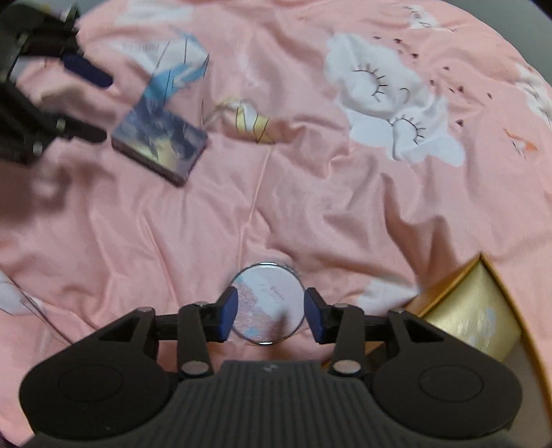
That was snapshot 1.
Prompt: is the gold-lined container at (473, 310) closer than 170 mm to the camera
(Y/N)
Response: Y

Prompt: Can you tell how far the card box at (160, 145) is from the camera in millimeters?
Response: 230

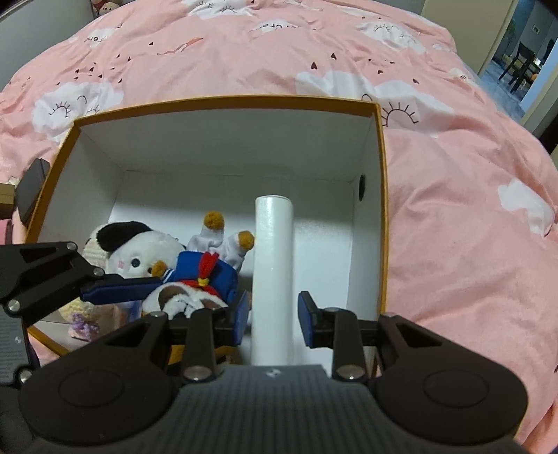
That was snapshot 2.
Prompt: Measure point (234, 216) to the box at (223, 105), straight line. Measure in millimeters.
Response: 118

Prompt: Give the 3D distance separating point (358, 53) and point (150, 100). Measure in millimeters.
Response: 442

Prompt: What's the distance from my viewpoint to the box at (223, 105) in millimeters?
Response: 179

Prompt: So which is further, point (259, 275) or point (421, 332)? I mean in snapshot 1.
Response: point (259, 275)

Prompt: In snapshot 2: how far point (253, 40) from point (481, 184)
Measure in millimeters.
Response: 528

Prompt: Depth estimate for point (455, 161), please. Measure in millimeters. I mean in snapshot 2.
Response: 243

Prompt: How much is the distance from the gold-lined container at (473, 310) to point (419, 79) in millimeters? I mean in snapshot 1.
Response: 328

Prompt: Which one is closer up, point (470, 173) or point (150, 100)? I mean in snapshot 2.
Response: point (470, 173)

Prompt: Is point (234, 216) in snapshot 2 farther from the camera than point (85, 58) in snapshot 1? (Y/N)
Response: Y

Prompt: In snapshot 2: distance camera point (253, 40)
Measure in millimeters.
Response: 466

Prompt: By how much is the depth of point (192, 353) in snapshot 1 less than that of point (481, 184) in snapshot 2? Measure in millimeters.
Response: 175

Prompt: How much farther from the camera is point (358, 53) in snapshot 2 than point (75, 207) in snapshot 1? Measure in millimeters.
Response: 275

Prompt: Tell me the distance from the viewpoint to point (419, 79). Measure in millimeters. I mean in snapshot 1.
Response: 276

